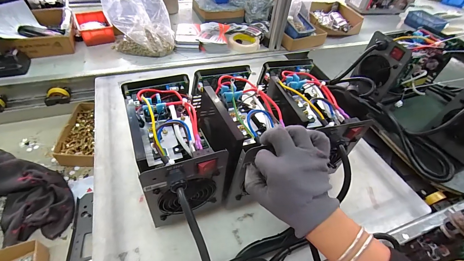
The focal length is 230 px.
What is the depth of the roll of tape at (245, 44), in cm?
82.6
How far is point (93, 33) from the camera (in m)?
0.76
